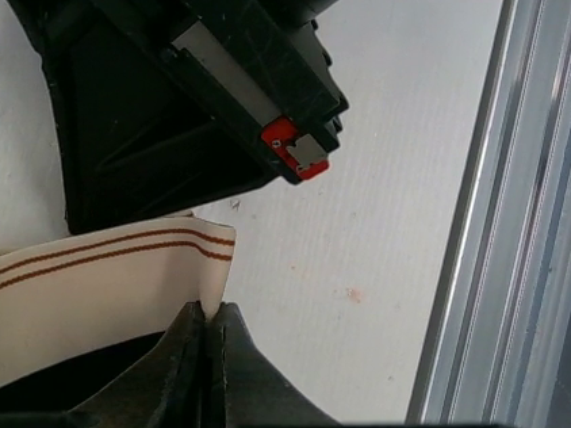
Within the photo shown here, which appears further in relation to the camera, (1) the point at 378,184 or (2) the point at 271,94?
(1) the point at 378,184

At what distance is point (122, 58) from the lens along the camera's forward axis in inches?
4.86

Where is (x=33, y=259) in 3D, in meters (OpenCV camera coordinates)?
(-0.068, 0.012, 0.137)

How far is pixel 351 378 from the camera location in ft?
0.794

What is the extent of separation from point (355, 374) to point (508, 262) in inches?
4.14

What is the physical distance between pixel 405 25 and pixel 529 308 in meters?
0.163

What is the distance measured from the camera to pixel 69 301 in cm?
14.3

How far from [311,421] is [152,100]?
9.2 cm

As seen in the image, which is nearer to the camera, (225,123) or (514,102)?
(225,123)

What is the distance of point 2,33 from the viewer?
0.166 meters

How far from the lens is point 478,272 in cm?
27.5

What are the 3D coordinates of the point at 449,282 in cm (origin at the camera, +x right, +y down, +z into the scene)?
(8.1, 3.4, 26.8)

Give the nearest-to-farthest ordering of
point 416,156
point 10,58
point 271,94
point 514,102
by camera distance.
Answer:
point 271,94
point 10,58
point 416,156
point 514,102

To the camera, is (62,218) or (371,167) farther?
(371,167)

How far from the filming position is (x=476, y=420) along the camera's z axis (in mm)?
277

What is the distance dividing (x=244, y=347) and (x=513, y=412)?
240 millimetres

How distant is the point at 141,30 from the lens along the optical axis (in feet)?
0.342

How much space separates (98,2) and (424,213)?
7.58 inches

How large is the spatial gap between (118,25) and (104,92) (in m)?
0.030

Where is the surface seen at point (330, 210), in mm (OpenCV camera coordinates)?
(19, -1, 232)

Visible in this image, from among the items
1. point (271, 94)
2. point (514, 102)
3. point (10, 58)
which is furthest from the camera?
point (514, 102)

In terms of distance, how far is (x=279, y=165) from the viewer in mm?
126

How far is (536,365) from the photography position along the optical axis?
0.296 meters
